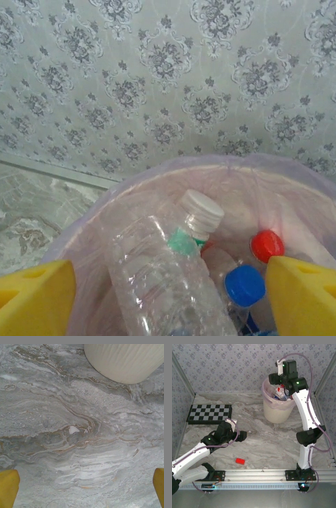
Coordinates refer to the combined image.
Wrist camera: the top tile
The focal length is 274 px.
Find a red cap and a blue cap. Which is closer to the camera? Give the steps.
Red cap: at (266, 245), depth ~ 27.4 cm
Blue cap: at (244, 285), depth ~ 23.2 cm
Depths: 23.2 < 27.4
Closer: blue cap
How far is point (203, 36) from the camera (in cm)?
29.7
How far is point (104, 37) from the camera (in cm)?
33.2
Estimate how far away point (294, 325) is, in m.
0.075
